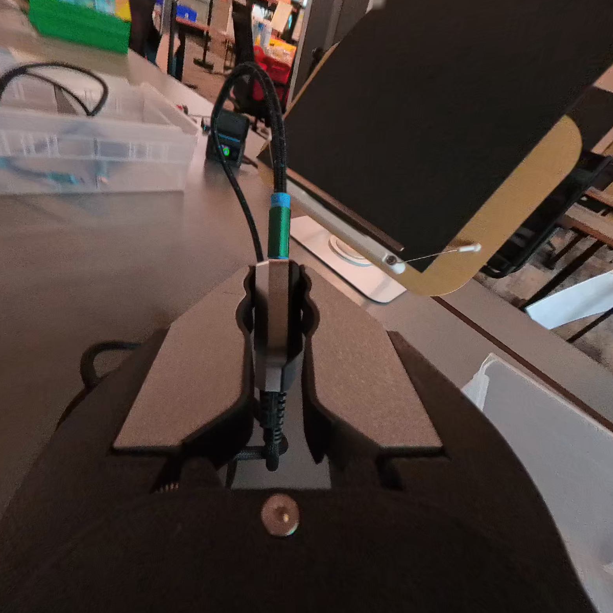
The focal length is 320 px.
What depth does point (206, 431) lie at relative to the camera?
0.214 ft

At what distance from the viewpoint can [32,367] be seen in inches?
8.99

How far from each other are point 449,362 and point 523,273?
129.65 inches

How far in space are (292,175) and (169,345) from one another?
0.397 metres

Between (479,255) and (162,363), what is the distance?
0.370m

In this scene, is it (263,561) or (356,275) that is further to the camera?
(356,275)

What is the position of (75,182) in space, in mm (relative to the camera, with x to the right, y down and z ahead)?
(-308, -166, 389)

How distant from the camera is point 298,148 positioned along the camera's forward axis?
436 mm

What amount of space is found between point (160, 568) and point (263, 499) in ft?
0.054

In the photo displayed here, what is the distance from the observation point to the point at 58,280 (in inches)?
11.52

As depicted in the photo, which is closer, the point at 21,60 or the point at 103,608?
the point at 103,608

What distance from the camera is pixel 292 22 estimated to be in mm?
4262

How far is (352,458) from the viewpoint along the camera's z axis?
6.9 centimetres

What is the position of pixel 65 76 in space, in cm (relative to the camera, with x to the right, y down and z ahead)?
(-37.7, -36.0, 45.0)

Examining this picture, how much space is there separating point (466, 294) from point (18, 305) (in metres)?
0.638

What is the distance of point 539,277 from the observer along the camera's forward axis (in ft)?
10.449

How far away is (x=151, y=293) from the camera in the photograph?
1.070ft

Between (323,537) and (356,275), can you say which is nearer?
(323,537)

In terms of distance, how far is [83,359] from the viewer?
0.246 meters

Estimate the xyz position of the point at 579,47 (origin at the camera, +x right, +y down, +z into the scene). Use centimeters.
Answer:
(30.1, -28.8, 37.2)

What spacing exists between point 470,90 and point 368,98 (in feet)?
0.384
